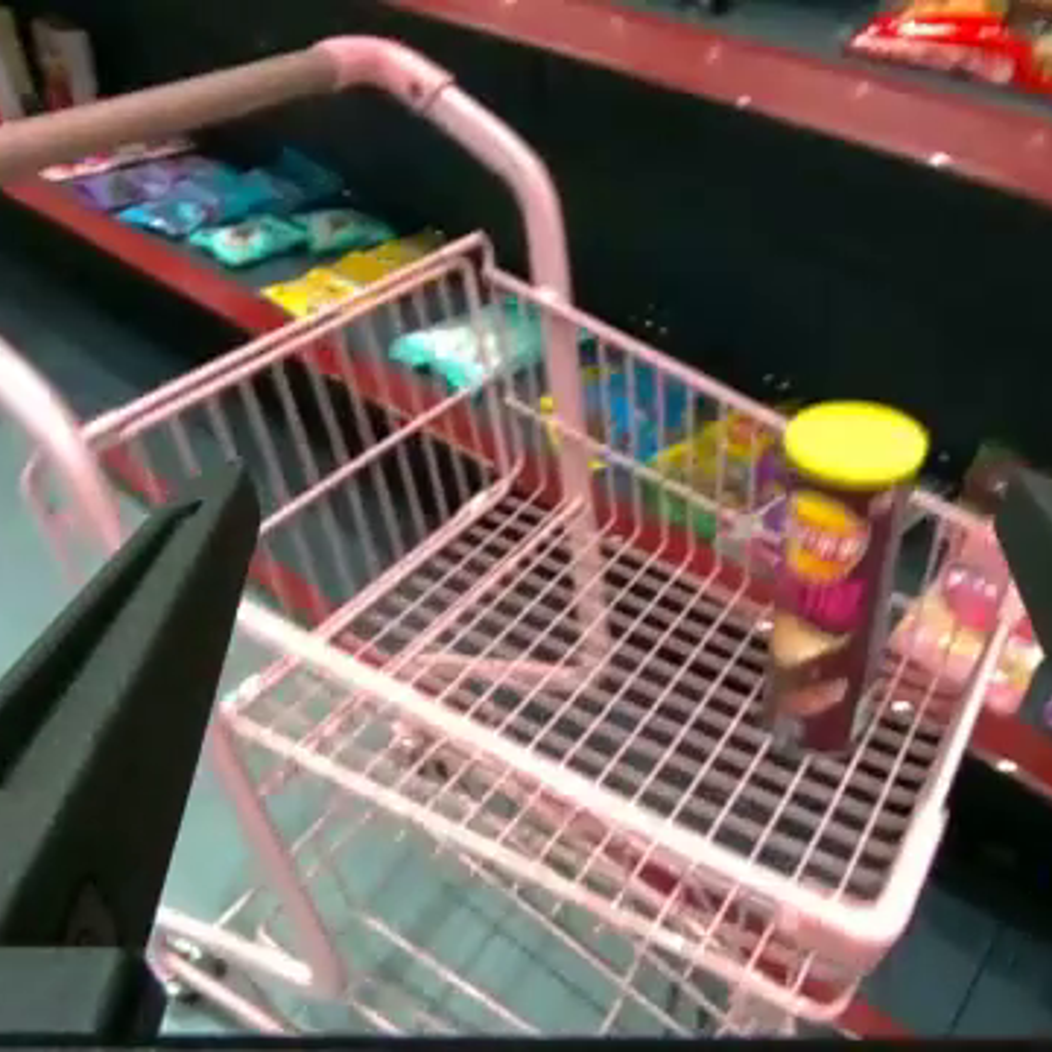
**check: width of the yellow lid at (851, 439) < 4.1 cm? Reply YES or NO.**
NO.

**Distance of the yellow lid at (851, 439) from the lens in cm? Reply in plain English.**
Roughly 48.2 cm from the viewpoint.

